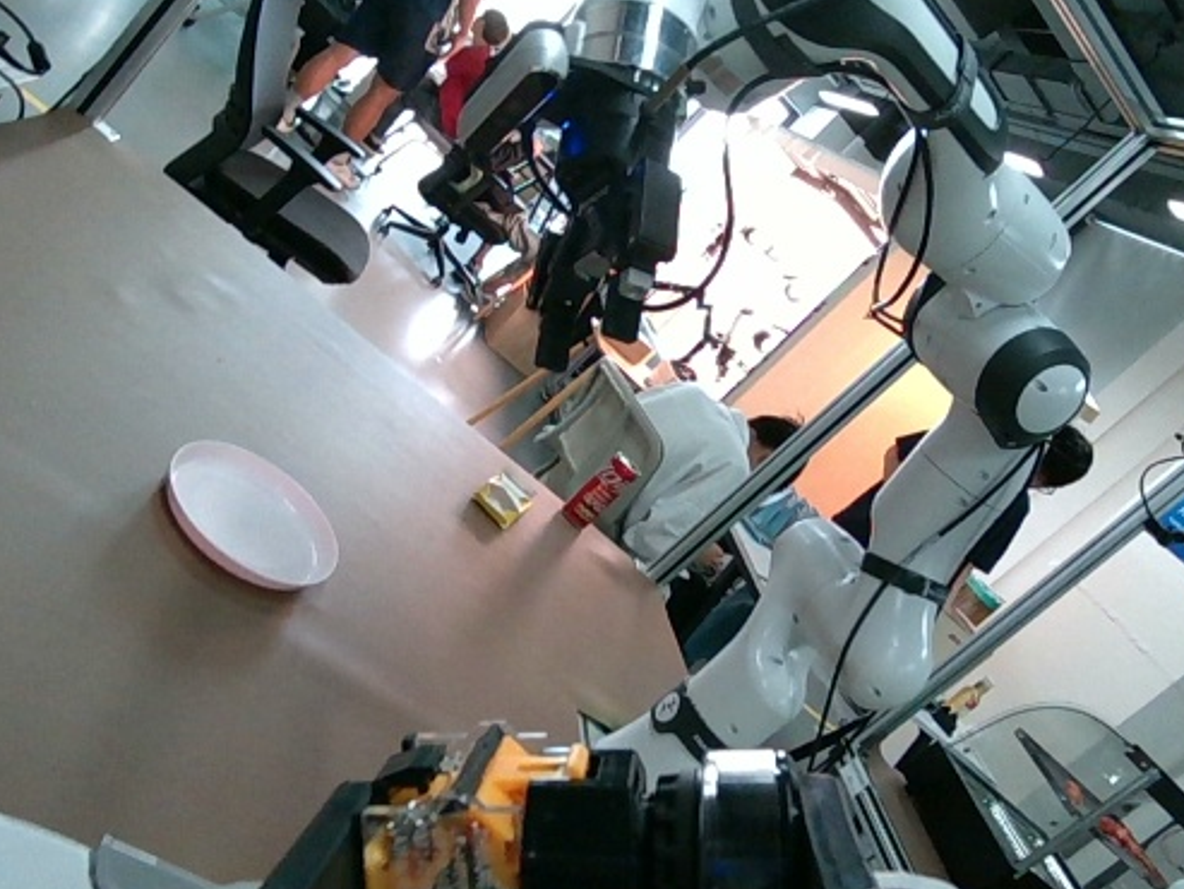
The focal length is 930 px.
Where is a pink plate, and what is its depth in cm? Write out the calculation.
Position in the image: (248, 517)
Opposite edges: (171, 462), (329, 575)
Size in pixels = sqrt((329 - 171)^2 + (575 - 462)^2) = 194 px
True size: about 19.0 cm
Depth = focal length * true size / size in pixels = 930 * 19.0 / 194 = 91.1 cm
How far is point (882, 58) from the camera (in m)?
0.63
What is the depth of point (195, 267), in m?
1.28
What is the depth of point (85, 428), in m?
0.85
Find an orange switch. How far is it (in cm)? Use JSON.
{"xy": [457, 878], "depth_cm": 13.4}
